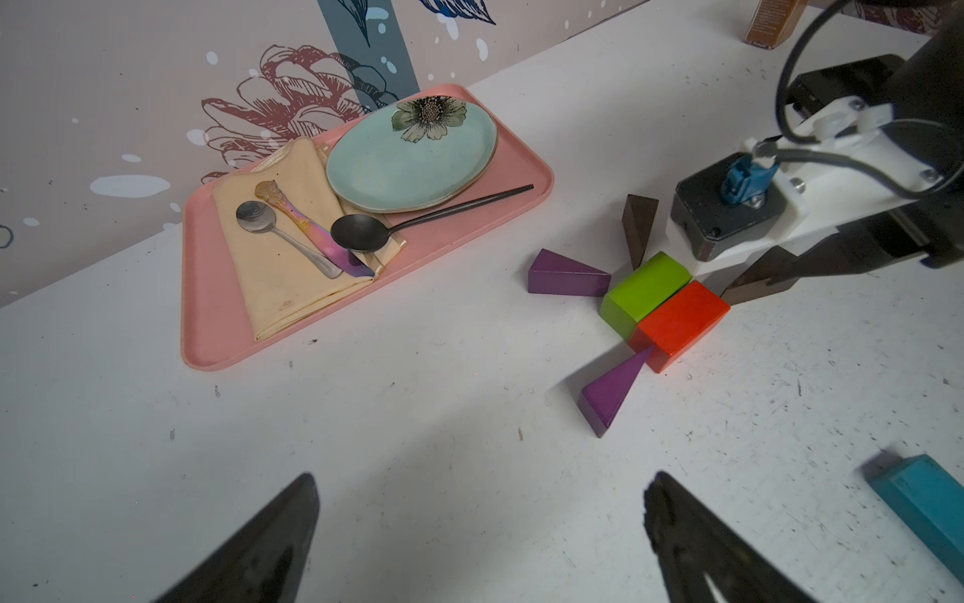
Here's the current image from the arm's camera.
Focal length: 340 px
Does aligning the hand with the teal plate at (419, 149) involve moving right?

No.

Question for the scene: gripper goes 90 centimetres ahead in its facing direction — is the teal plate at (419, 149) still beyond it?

No.

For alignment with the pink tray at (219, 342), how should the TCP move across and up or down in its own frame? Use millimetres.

left: 235 and down: 86

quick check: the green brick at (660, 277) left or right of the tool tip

right

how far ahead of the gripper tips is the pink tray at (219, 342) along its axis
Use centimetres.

19.2

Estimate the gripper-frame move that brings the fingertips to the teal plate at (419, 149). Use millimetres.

left: 72, up: 50 and forward: 378

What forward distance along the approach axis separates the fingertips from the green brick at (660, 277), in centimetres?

16.7

